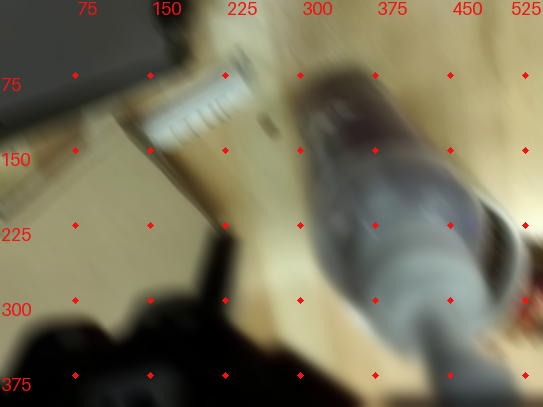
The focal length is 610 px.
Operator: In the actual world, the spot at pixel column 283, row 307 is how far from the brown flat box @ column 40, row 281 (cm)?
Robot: My estimate is 12.7 cm.
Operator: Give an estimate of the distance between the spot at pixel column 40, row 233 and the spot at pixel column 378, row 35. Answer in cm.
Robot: roughly 18.7 cm
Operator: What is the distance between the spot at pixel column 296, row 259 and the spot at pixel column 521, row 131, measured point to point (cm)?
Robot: Around 13.2 cm.
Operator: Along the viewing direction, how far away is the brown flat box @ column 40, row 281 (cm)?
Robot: 30.9 cm, roughly.
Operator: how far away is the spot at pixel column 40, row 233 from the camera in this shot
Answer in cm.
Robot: That's 29.8 cm.
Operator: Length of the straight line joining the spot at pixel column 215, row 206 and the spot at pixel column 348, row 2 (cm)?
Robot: It's about 12.2 cm.
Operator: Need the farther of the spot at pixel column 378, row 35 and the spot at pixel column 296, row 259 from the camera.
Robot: I'd go with the spot at pixel column 296, row 259.
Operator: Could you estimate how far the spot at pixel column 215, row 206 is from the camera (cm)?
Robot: 31.9 cm.
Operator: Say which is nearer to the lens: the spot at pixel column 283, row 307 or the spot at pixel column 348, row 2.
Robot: The spot at pixel column 348, row 2 is nearer.
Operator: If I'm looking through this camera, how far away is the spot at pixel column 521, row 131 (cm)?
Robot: Approximately 29.3 cm.
